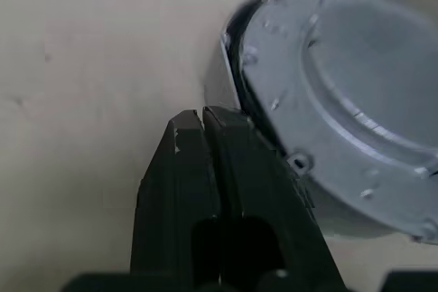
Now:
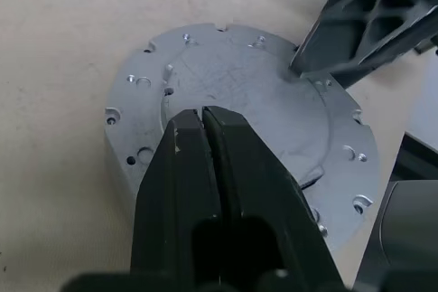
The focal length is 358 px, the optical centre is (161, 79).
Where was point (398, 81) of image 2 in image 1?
out of view
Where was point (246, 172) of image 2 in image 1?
on the gripper
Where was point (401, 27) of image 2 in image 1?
out of view
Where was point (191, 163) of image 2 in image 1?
on the gripper
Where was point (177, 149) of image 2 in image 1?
on the gripper
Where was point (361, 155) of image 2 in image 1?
out of view
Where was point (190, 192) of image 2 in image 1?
on the gripper
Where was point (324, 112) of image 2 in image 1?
out of view
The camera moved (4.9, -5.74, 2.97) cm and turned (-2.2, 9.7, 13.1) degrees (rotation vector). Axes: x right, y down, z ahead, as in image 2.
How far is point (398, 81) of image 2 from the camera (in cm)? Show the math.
In image 1: out of view, so can't triangulate
Depth ≈ 18.8 cm
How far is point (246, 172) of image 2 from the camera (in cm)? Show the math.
In image 1: it moves with the camera, so can't triangulate
Depth ≈ 6.6 cm
